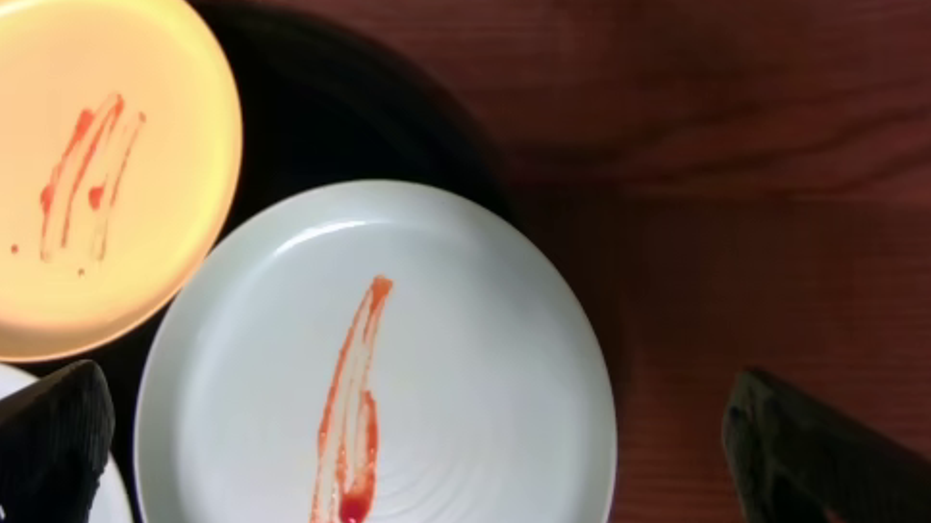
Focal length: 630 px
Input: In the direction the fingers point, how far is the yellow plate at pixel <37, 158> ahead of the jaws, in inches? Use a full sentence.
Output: The yellow plate at pixel <37, 158> lies ahead of the gripper tips, along the gripper axis, by 7.9 inches.
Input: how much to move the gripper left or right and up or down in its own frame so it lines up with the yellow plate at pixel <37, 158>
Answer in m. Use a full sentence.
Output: The sideways and vertical offset from the gripper's axis to the yellow plate at pixel <37, 158> is 0.178 metres left and 0.037 metres down.
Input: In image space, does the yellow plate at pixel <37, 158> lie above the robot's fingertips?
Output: Yes.
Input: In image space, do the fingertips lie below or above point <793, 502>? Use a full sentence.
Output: The fingertips appear above point <793, 502> in the shot.
